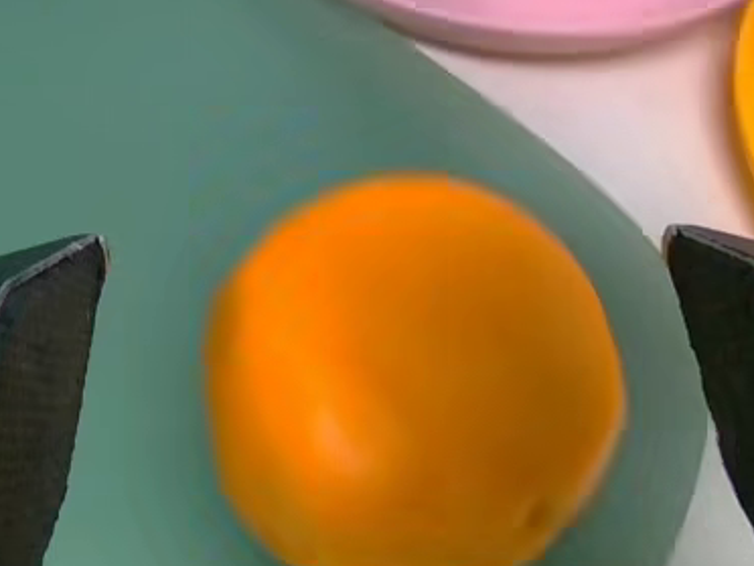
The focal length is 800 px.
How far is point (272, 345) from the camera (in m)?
0.12
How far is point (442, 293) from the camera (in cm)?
12.7
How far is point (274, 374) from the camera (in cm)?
12.0
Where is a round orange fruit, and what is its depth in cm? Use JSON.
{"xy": [412, 380], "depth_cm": 11.8}
